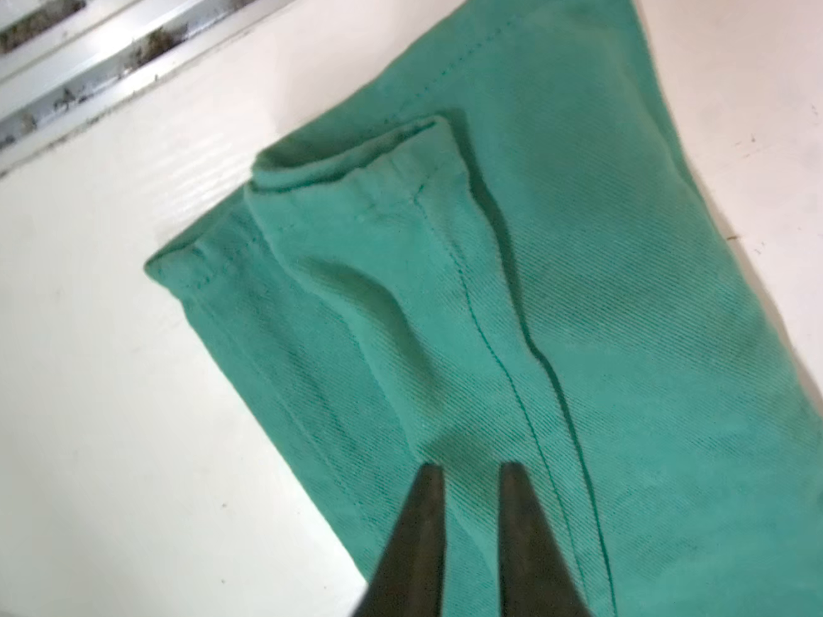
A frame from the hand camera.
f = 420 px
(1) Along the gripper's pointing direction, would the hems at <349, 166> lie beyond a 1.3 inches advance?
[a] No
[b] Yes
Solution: [b] Yes
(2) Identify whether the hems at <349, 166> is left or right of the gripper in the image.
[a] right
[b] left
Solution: [b] left
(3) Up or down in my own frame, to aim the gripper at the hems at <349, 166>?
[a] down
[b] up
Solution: [b] up
